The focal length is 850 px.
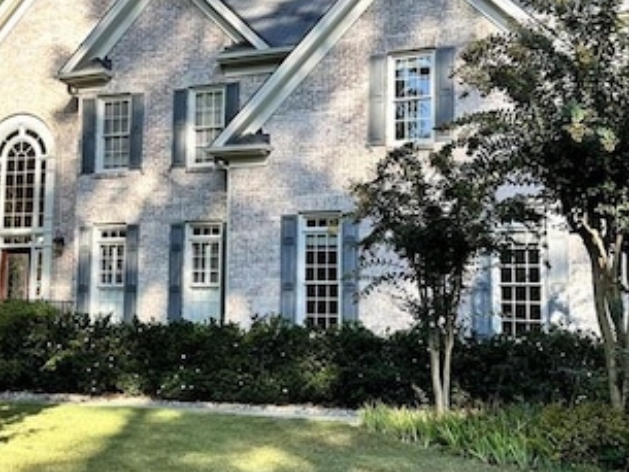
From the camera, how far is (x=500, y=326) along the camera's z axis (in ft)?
46.4

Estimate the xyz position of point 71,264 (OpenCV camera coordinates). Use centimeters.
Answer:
(-542, 64, 1847)

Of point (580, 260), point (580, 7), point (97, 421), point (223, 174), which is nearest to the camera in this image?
point (580, 7)

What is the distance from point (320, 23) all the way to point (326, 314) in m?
5.21

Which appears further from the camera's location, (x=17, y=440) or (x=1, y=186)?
(x=1, y=186)

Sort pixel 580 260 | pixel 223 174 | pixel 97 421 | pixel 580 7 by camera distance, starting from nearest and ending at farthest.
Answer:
1. pixel 580 7
2. pixel 97 421
3. pixel 580 260
4. pixel 223 174

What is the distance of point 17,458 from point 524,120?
6085mm

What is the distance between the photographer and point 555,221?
14259 mm

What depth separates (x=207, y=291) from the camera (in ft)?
54.9

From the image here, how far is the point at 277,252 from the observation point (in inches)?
608

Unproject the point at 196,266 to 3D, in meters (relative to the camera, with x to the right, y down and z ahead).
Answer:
(-2.37, 0.62, 16.96)

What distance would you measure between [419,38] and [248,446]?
8.68 m

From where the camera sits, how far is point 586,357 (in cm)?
1232

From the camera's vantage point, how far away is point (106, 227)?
17813 mm

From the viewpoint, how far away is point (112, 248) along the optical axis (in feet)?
58.7

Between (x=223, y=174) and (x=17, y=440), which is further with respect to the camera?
(x=223, y=174)

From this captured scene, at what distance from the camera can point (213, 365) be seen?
45.7 feet

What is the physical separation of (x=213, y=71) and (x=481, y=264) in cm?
694

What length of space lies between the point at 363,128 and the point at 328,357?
4314mm

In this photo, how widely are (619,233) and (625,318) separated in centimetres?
142

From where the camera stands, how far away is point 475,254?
1113cm

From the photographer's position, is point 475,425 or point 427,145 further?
point 427,145

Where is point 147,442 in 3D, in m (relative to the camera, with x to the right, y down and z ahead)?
(-1.84, 2.27, 9.22)
